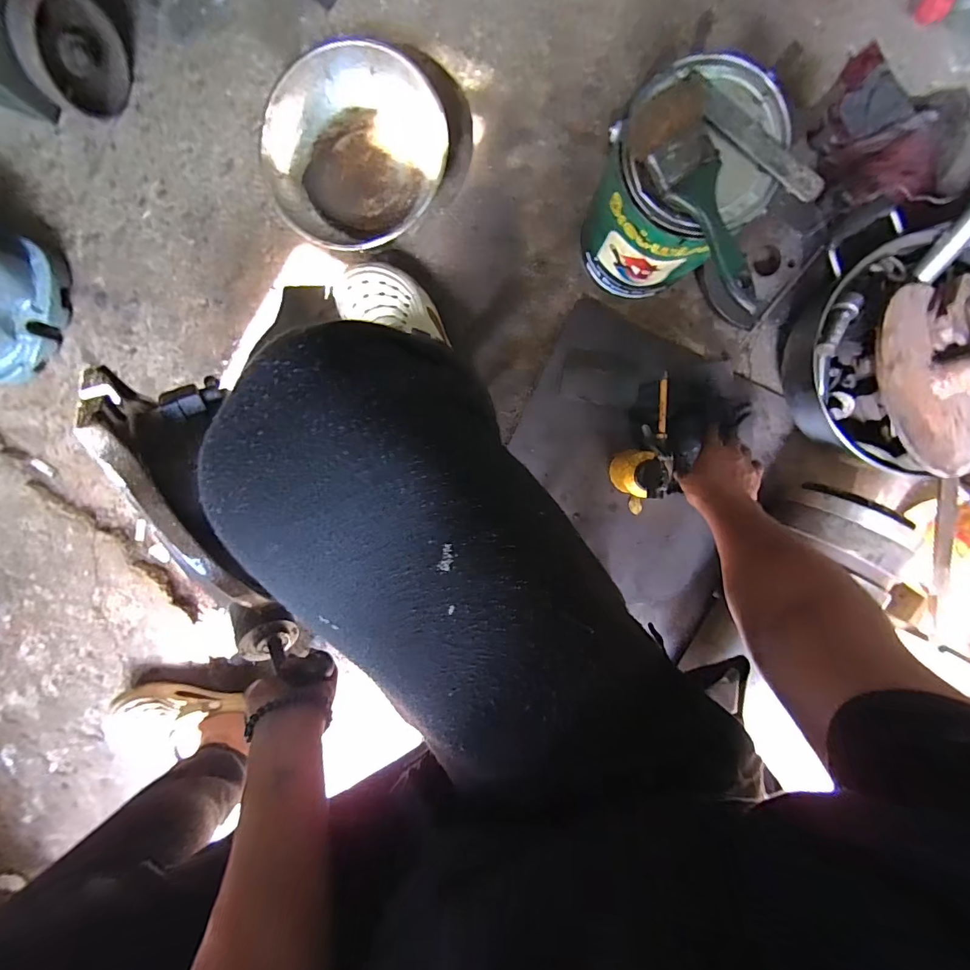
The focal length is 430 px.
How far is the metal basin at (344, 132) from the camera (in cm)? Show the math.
Edges: (354, 38), (354, 252)
Real size ≈ 29.5 cm
Size in the image = 252 - 38 = 214 px
Distance from the camera = focal length × real size / size in the image = 430 × 29.5 / 214 = 59.3 cm
